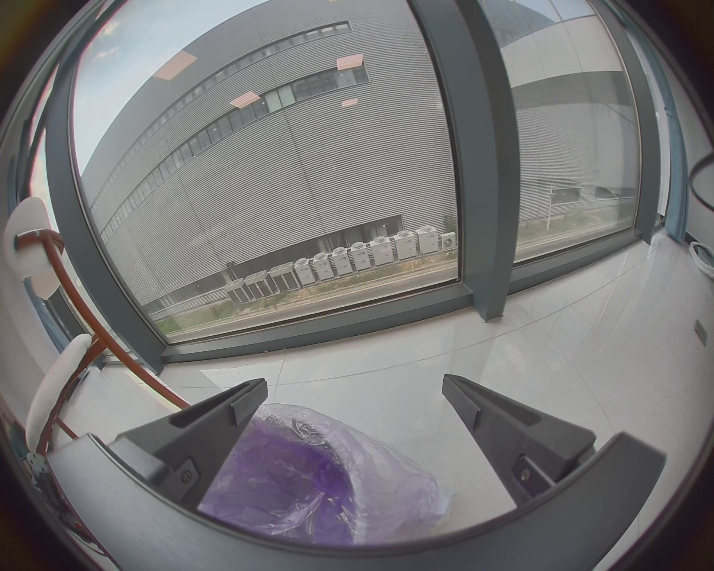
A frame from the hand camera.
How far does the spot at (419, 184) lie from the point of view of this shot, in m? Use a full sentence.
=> The distance between the lens and the spot at (419, 184) is 0.45m.
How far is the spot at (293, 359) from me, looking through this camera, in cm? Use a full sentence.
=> In this image, the depth of the spot at (293, 359) is roughly 58cm.
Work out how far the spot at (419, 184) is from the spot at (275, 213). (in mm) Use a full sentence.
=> distance from the spot at (419, 184) to the spot at (275, 213) is roughly 388mm
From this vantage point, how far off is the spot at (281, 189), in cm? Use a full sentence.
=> In camera coordinates, the spot at (281, 189) has a depth of 45cm.
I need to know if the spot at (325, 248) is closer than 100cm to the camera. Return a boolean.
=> true
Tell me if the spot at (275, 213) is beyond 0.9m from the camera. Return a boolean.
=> false
